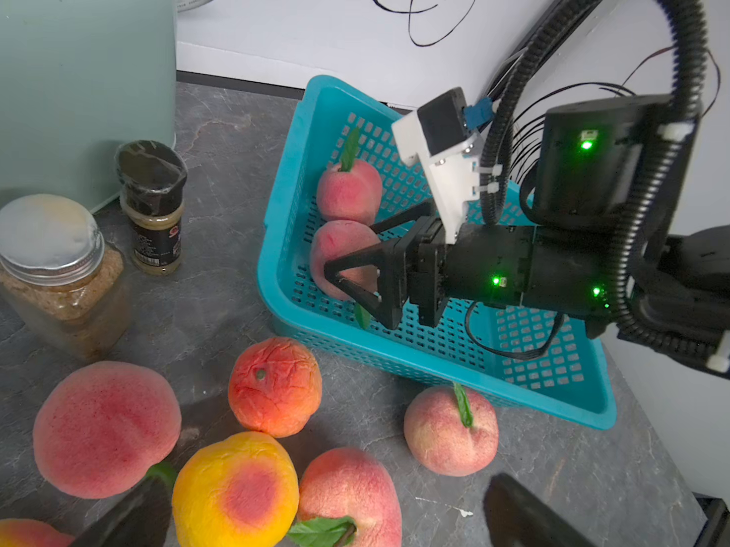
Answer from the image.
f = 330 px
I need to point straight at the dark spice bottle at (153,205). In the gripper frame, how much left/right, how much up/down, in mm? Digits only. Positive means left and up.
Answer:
(+111, +43)
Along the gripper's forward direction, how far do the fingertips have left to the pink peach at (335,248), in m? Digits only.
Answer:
0.220
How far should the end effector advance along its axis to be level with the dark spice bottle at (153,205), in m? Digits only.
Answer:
0.154
